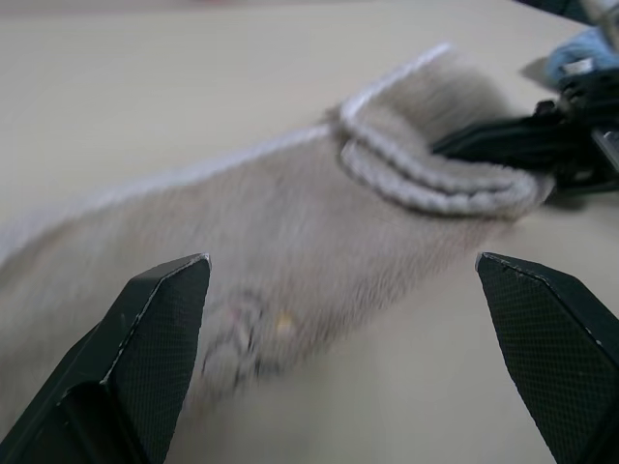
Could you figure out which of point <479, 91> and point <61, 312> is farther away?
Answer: Between point <479, 91> and point <61, 312>, the one lying at greater depth is point <479, 91>.
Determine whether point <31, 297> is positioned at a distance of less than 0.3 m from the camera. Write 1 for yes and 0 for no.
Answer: 1
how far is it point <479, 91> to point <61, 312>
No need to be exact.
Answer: Point <479, 91> and point <61, 312> are 0.25 m apart.
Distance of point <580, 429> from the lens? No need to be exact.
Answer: Point <580, 429> has a depth from the camera of 0.06 m.
